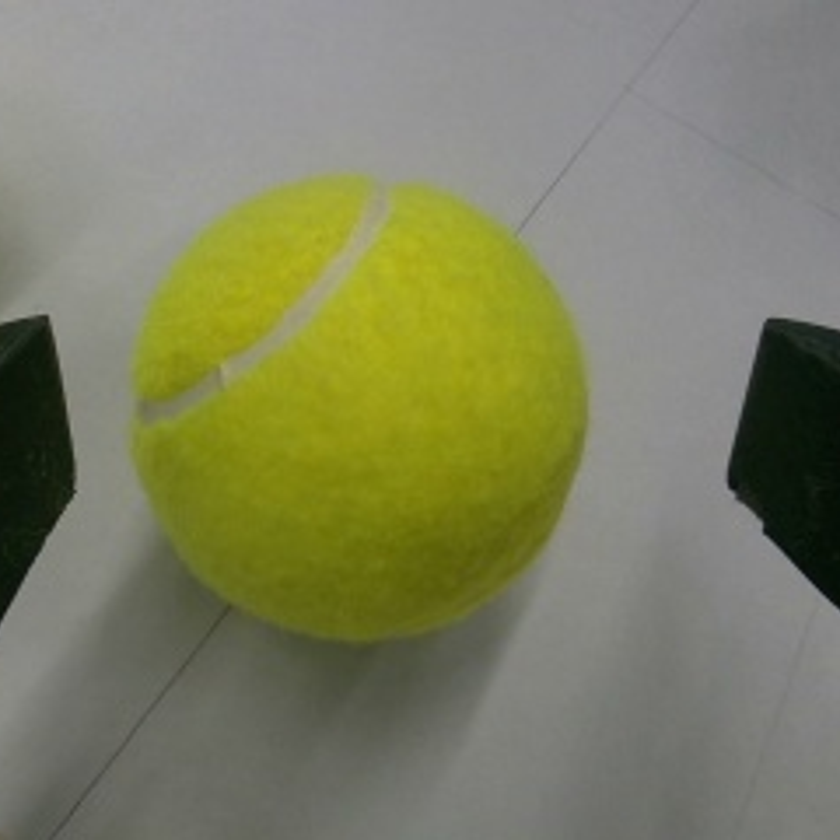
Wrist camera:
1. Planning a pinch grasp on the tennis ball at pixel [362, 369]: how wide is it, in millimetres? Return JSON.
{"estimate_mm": 57}
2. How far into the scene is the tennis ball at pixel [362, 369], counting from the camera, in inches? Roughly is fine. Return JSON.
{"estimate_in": 3}
